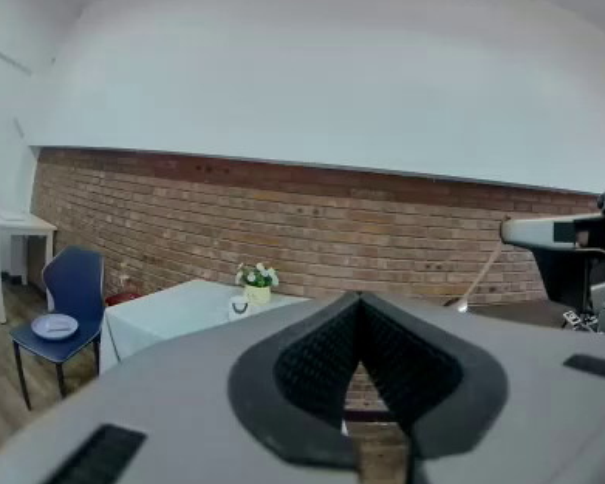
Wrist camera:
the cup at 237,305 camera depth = 84 cm.
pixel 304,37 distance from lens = 98 cm.
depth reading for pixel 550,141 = 77 cm.
